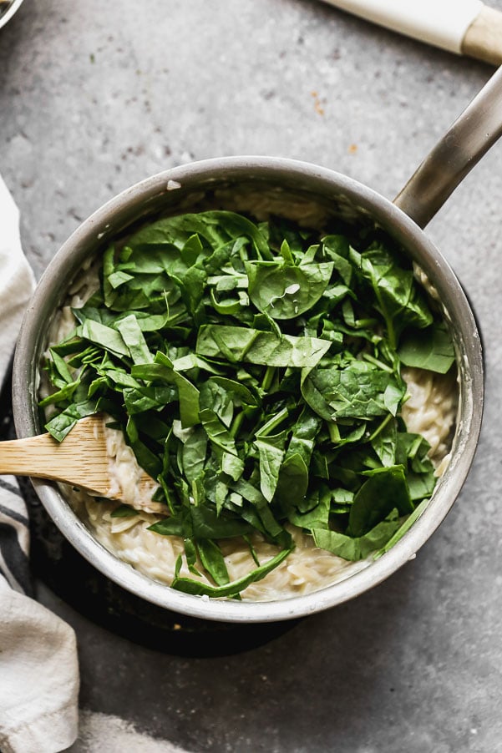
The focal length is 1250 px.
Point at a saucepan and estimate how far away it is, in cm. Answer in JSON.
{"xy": [334, 203], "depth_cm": 55.5}
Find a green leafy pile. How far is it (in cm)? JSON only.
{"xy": [258, 385], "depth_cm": 54.0}
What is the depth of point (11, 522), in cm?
59.5
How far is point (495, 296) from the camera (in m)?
0.61
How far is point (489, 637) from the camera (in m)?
0.60
